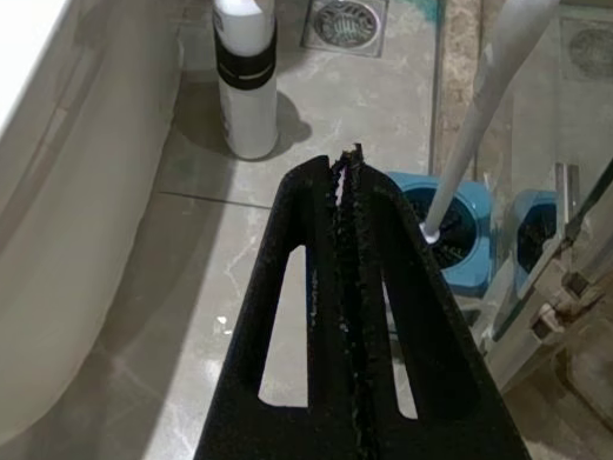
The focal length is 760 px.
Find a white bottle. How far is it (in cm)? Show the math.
Pixel: (244, 24)
Opposite edges: (216, 48), (276, 49)
Span in the image = √((276 - 216)² + (49 - 48)²) = 60 px
True span ≈ 5.8 cm
Depth = focal length · true span / span in the image = 760 · 5.8 / 60 = 73.5 cm
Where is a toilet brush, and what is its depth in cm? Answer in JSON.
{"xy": [442, 204], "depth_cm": 58.7}
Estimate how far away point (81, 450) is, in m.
0.714
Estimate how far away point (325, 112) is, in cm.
92.2
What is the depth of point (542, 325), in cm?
48.3
